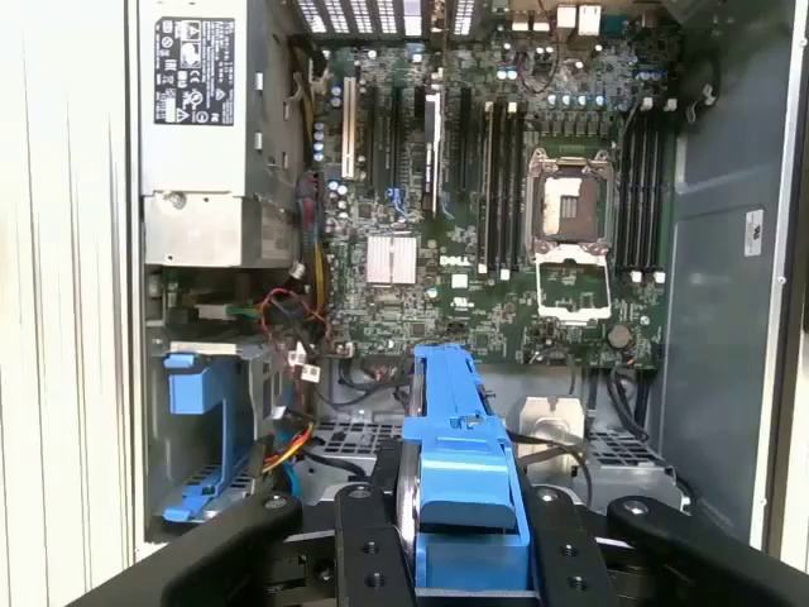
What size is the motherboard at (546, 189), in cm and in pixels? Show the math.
Real size ≈ 31.0 cm
Endpoints: (322, 179), (667, 195)
Size in pixels = sqrt((667 - 322)^2 + (195 - 179)^2) = 345 px
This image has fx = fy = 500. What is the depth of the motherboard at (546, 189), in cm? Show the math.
Distance from the camera = focal length * real size / size in pixels = 500 * 31.0 / 345 = 44.9 cm
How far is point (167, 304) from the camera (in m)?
0.342
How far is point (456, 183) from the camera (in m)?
0.445
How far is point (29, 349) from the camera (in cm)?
31.8
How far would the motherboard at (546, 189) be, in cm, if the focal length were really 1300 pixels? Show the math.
Distance from the camera = focal length * real size / size in pixels = 1300 * 31.0 / 345 = 116.8 cm
